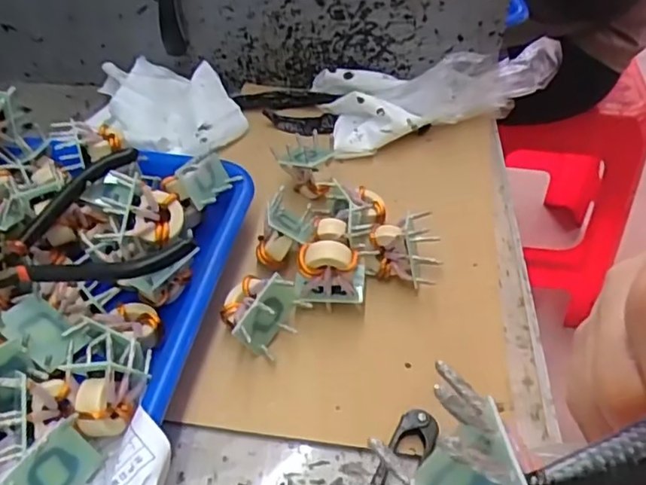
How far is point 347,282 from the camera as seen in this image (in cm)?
32.3

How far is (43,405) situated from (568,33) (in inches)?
28.42

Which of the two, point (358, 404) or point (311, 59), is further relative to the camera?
point (311, 59)

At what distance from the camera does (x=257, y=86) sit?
0.488 m

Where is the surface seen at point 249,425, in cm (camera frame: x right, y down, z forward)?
(-3.6, 9.0, 29.0)

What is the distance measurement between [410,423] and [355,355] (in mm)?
51

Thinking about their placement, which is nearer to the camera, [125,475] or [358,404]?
[125,475]

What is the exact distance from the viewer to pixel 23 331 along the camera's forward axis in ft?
0.953

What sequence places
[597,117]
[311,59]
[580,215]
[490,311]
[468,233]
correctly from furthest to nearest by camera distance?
1. [580,215]
2. [597,117]
3. [311,59]
4. [468,233]
5. [490,311]

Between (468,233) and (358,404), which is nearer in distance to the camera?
(358,404)

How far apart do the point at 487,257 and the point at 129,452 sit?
233 millimetres

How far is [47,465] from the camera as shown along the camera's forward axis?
24.8 cm

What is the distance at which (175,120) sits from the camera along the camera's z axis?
0.444m

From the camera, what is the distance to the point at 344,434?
28.8cm

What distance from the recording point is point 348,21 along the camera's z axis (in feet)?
1.459

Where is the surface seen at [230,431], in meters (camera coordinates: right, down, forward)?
(-0.046, 0.093, 0.292)

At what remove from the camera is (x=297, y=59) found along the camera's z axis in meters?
0.473

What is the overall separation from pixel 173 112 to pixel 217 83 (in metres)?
0.040

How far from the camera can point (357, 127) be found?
0.434 metres

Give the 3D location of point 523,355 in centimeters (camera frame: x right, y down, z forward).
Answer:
(10.9, 6.1, 32.4)

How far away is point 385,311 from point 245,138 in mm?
181

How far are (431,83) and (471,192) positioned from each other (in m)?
0.083

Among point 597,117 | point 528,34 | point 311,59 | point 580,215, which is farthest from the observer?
point 580,215
